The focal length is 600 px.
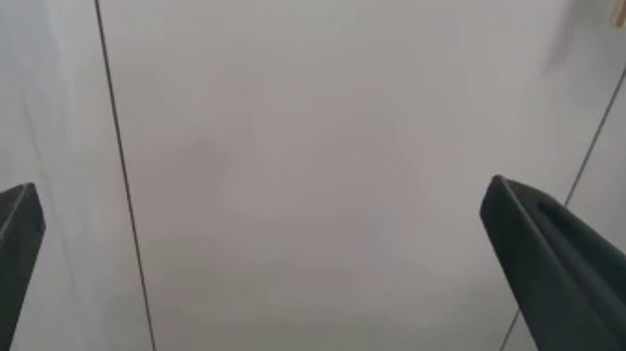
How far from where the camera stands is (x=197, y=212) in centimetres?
54.1

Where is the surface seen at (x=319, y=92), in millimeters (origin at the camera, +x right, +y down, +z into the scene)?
(3, -64, 483)

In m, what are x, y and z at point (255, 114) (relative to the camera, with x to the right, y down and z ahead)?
(-0.048, -0.048, 0.488)

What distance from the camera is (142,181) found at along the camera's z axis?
1.672 feet

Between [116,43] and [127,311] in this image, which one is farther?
[127,311]

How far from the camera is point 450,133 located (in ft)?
1.72

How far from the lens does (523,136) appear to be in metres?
0.54

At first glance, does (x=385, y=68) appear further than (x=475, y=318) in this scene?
No

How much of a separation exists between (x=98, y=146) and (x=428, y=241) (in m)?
0.32

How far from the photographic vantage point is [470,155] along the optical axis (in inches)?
21.39

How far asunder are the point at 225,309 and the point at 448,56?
1.093 feet

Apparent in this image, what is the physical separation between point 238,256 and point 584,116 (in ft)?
1.04

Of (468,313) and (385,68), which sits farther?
(468,313)

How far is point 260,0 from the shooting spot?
1.416 ft

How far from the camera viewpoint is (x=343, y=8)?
17.47 inches

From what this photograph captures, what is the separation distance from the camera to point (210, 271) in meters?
0.58

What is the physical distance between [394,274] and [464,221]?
0.295ft

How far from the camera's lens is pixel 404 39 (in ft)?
1.53

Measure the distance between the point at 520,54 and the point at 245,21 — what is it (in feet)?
0.69

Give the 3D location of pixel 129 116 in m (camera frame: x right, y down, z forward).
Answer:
(-0.146, -0.047, 0.471)

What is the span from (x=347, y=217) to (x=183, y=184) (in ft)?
0.51
